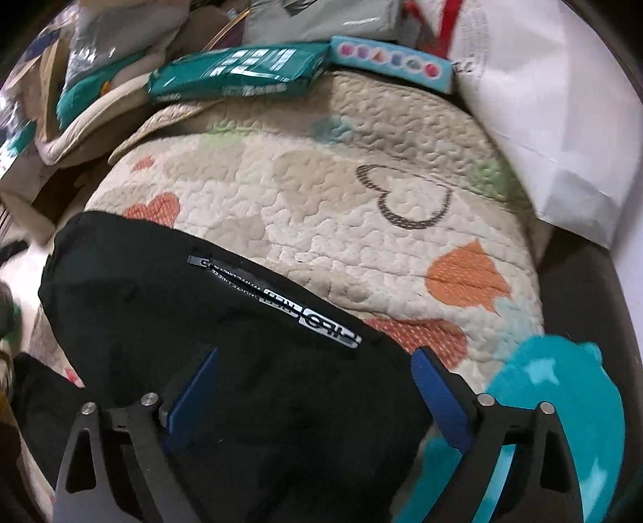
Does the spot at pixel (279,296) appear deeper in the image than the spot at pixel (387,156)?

No.

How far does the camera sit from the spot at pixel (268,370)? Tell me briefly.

It's 172 mm away.

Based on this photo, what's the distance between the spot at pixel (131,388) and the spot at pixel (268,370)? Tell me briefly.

It's about 126 mm.

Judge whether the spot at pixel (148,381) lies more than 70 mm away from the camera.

Yes.

